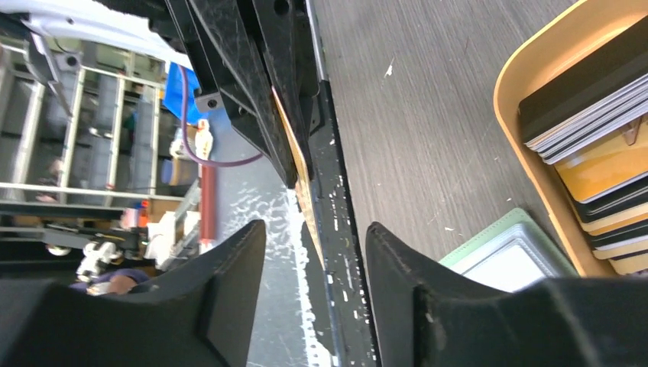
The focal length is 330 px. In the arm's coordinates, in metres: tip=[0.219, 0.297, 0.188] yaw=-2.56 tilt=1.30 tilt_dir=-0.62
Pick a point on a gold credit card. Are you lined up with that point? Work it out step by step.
Gold credit card: at (304, 179)
Going straight down, the gripper lands at: (486, 243)
Error right in the picture ≈ -0.003 m
Error up in the picture ≈ 0.022 m
Picture right, in the arm's axes = (cos(yaw), sin(yaw)) = (cos(-2.56), sin(-2.56)) = (-0.836, -0.549)
Picture up, in the arm's axes = (-sin(yaw), cos(yaw)) = (0.549, -0.836)
Move = error right × picture right + error up × picture up = -0.003 × (-0.836, -0.549) + 0.022 × (0.549, -0.836) = (0.015, -0.017) m
New position = tip + move = (0.219, 0.297) + (0.015, -0.017) = (0.234, 0.280) m
Distance to move = √(0.015² + (-0.017)²) = 0.023 m
Lined up (within 0.02 m)? 0.023 ≥ 0.02, so no
